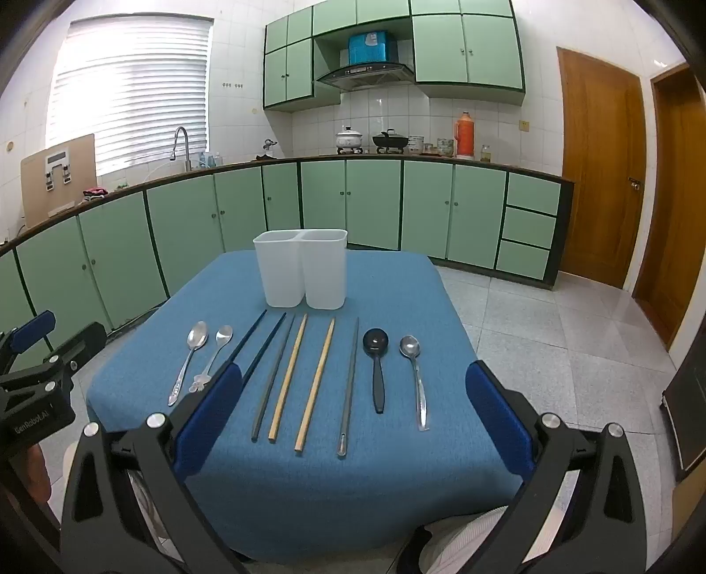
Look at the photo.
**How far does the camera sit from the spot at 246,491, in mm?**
about 184 mm

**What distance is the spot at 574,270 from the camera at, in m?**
about 1.811 m

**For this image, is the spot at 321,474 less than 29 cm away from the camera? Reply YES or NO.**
YES

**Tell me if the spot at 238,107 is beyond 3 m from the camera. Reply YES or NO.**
NO

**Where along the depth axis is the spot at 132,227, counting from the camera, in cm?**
about 108.4 cm

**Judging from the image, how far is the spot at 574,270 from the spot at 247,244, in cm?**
about 272.8 cm

